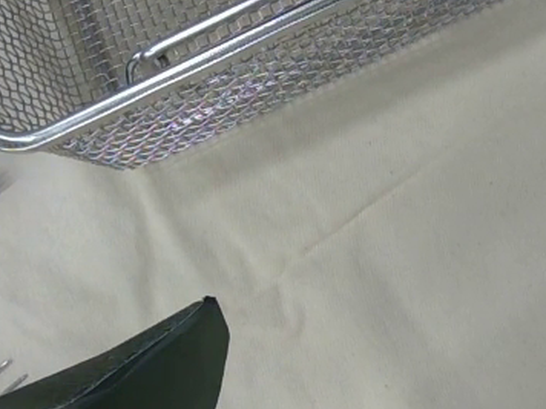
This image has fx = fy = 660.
**Please tell me the depth of the spot at pixel x=290, y=37 as seen from the camera. (Unit: inches) Reply in plain English.**
The spot at pixel x=290, y=37 sits about 9.4in away.

**Tell me the distance from the camera to the spot at pixel x=384, y=184. (Unit: inches) Reply in plain English.**
10.7in or so.

**Let me know the depth of the spot at pixel x=60, y=330. (Unit: inches) Reply in plain English.**
Its depth is about 12.2in.

**does the spot at pixel x=378, y=389 sit further than 5in away from the lens**
Yes

